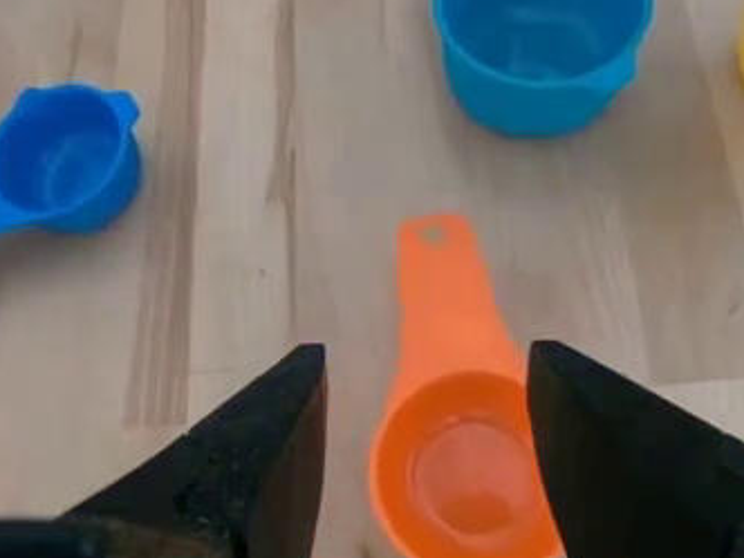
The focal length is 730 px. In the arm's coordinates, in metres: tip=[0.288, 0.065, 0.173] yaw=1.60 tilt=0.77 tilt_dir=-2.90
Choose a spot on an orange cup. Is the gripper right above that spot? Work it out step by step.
Orange cup: pixel (460, 449)
Going straight down, the gripper lands at: (477, 474)
Error right in the picture: about -0.006 m
Error up in the picture: about 0.009 m
Picture right, in the arm's axes = (cos(yaw), sin(yaw)) = (cos(1.60), sin(1.60)) = (-0.029, 1.000)
Picture up, in the arm's axes = (-sin(yaw), cos(yaw)) = (-1.000, -0.029)
Move = error right * picture right + error up * picture up = -0.006 * (-0.029, 1.000) + 0.009 * (-1.000, -0.029) = (-0.009, -0.006) m
Goal = tip + move = (0.288, 0.065) + (-0.009, -0.006) = (0.279, 0.059) m
Distance to move = sqrt((-0.009)^2 + (-0.006)^2) = 0.011 m
Lined up (within 0.02 m)? 0.011 < 0.02, so yes
